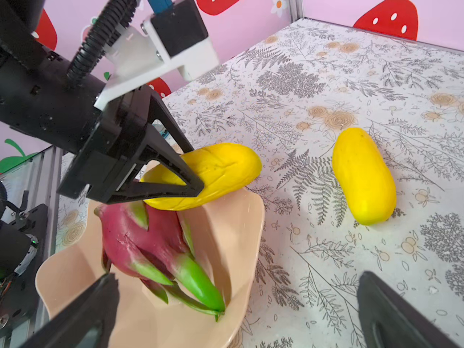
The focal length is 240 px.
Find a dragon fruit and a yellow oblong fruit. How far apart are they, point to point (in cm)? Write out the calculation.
Dragon fruit: pixel (146, 242), depth: about 24.0 cm
Yellow oblong fruit: pixel (362, 172), depth: about 25.7 cm
Offset in the image plane: about 22.9 cm
Depth offset = 25.7 - 24.0 = 1.7 cm
Distance = sqrt(offset in the image plane^2 + depth offset^2) = sqrt(22.9^2 + 1.7^2) = 23.0 cm
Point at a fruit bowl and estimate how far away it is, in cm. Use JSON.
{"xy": [163, 338], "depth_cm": 23.5}
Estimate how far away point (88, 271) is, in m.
0.288
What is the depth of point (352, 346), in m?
0.205
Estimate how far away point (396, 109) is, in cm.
36.8
